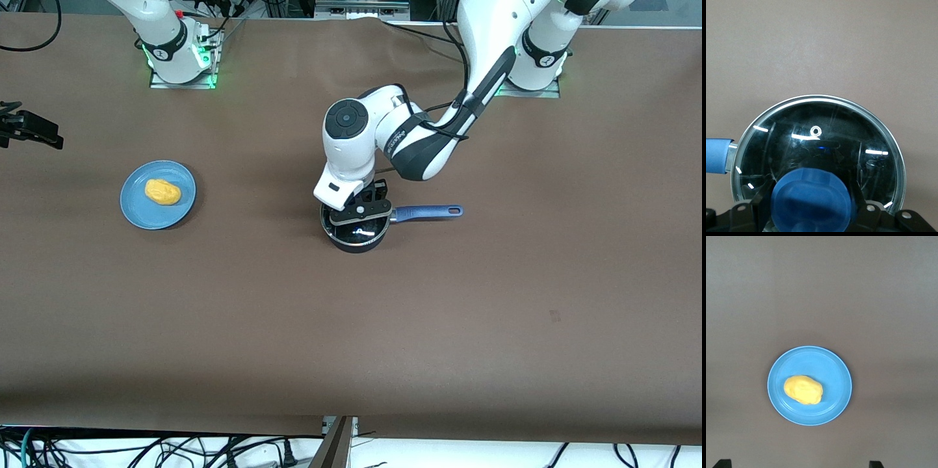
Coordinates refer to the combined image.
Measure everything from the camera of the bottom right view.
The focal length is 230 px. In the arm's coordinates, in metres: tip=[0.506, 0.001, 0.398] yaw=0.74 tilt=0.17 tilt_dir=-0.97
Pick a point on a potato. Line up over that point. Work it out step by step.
Potato: pixel (803, 389)
Spot straight below the gripper: (815, 359)
Gap right in the picture ≈ -0.026 m
Gap up in the picture ≈ -0.060 m
Picture right, in the arm's axes = (cos(yaw), sin(yaw)) = (cos(0.74), sin(0.74)) = (0.738, 0.674)
Picture up, in the arm's axes = (-sin(yaw), cos(yaw)) = (-0.674, 0.738)
Move = gap right * picture right + gap up * picture up = -0.026 * (0.738, 0.674) + (-0.060) * (-0.674, 0.738) = (0.021, -0.062) m
New position = tip + move = (0.506, 0.001) + (0.021, -0.062) = (0.527, -0.061) m
Distance to move = sqrt(0.021^2 + (-0.062)^2) = 0.065 m
Lined up to begin with (within 0.02 m)? 0.065 >= 0.02, so no
